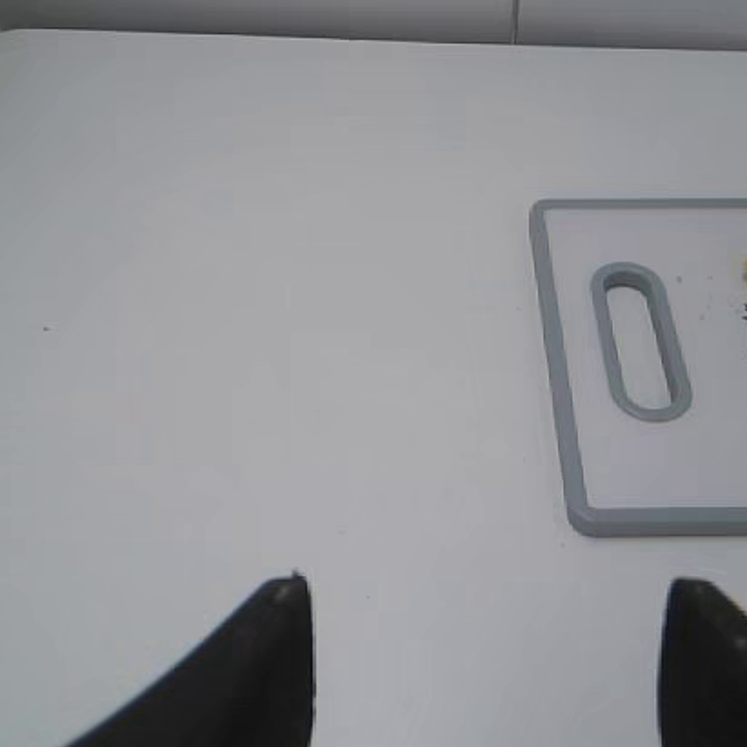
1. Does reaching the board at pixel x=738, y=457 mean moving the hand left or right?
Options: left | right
right
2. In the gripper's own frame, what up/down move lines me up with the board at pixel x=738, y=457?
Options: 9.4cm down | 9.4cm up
9.4cm down
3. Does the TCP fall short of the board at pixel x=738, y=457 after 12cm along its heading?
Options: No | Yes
Yes
